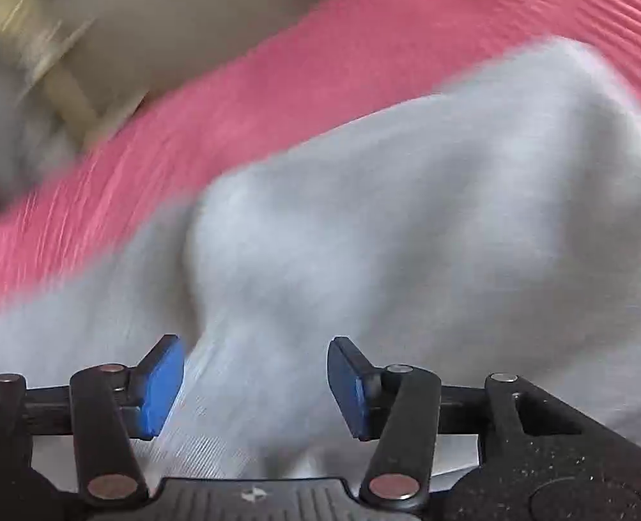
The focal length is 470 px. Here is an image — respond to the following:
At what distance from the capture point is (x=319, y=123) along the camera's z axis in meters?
0.45

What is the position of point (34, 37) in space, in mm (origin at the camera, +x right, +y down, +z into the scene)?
(-1138, -914, 1558)

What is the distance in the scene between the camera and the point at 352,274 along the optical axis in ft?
0.90

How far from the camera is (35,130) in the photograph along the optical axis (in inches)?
81.87

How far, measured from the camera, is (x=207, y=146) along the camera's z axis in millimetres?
556

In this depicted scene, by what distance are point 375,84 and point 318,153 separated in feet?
0.43

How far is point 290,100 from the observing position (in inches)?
20.15

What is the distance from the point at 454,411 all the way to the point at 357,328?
0.16 meters

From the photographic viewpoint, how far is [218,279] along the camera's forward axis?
13.02 inches

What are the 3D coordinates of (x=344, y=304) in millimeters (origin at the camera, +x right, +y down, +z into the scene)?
(13, 24, 263)

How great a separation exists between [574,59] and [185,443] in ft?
1.15

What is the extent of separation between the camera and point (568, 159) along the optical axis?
0.24 metres

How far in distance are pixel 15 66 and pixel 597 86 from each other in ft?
8.14

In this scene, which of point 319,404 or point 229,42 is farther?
point 229,42

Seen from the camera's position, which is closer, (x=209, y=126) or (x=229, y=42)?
(x=209, y=126)

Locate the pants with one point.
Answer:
(471, 218)

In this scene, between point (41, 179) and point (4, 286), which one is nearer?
point (4, 286)

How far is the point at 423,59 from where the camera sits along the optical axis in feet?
1.39
